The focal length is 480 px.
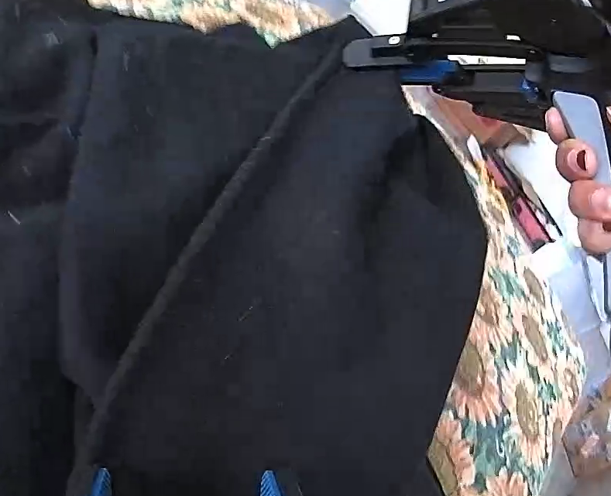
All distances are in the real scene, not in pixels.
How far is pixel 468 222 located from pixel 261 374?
134 millimetres

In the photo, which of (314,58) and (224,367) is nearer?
(224,367)

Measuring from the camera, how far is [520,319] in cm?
41.2

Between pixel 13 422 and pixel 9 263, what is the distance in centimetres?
5.5

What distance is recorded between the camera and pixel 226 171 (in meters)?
0.182

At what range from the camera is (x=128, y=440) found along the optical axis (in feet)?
0.402

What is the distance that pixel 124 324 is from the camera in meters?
0.142

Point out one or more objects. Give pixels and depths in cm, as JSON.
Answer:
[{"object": "black garment", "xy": [267, 261], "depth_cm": 17.0}]

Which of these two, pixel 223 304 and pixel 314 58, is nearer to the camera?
pixel 223 304

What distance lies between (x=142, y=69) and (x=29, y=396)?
145 mm

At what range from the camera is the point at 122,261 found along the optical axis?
0.150 m

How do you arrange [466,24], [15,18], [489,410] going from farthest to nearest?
[489,410]
[15,18]
[466,24]

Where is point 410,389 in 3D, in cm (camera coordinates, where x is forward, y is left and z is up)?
(17.9, -4.2, -5.3)

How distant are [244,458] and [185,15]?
0.394 metres

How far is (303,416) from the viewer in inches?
6.10

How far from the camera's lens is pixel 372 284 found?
7.42 inches

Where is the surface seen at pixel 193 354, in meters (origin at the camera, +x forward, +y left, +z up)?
(0.144, 0.035, -0.033)

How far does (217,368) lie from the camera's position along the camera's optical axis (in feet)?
0.480
